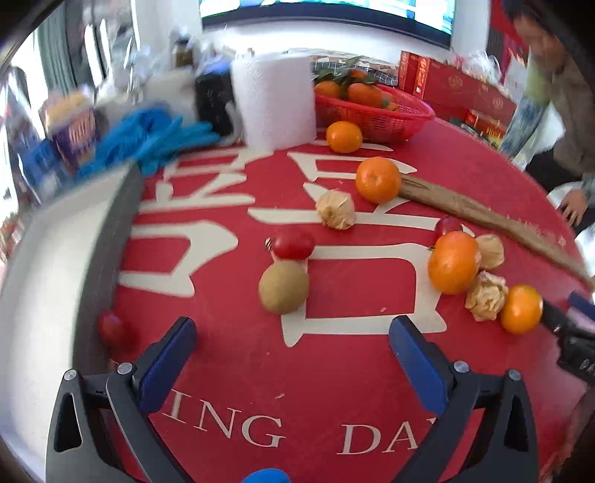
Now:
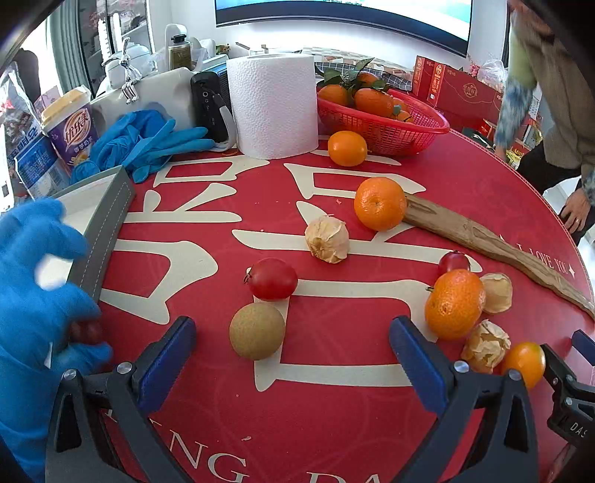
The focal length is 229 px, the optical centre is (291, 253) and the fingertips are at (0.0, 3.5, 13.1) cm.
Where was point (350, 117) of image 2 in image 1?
[345, 109]
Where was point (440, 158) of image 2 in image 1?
[429, 144]
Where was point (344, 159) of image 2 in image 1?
[341, 147]
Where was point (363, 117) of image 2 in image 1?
[357, 109]
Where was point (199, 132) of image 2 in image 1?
[204, 128]
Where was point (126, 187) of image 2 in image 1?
[138, 180]
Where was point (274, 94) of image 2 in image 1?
[276, 91]
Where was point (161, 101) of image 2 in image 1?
[167, 101]
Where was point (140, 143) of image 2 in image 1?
[147, 140]
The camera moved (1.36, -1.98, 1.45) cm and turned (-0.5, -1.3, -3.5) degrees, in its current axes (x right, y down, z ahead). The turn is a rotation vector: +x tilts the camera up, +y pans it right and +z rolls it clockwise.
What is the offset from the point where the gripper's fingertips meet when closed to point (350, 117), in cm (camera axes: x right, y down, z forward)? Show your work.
In image 1: (345, 109)
Lens distortion: too large to triangulate
Depth by eye ~ 17.6 cm
Right of the camera ~ 5.3 cm
Down from the camera ~ -12.3 cm
Offset = (right, down, depth) - fingertips = (5.3, -12.3, 17.6) - (0.0, 3.5, 13.1) = (5.3, -15.8, 4.5) cm
Between the fingers? no
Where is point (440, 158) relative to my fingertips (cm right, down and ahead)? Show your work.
In image 1: (429, 144)
Lens distortion: too large to triangulate
Depth by eye ~ 22.5 cm
Right of the camera ~ 18.7 cm
Down from the camera ~ -11.9 cm
Offset = (right, down, depth) - fingertips = (18.7, -11.9, 22.5) - (0.0, 3.5, 13.1) = (18.7, -15.4, 9.4) cm
Between the fingers? no
